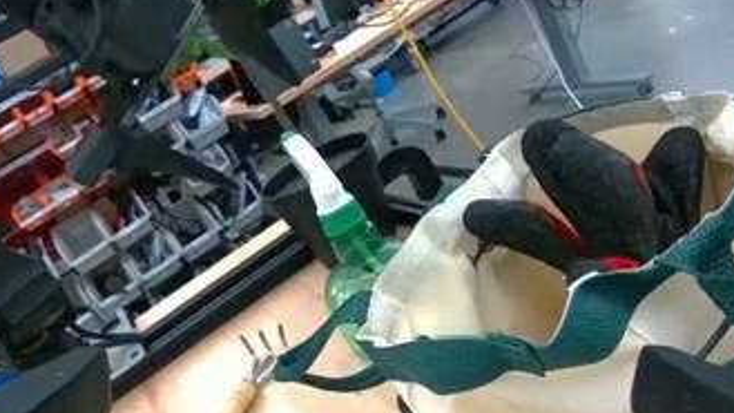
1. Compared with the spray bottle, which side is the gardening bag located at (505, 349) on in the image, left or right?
Right
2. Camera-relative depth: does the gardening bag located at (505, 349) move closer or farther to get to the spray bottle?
Farther
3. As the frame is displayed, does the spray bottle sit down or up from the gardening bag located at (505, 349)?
Up
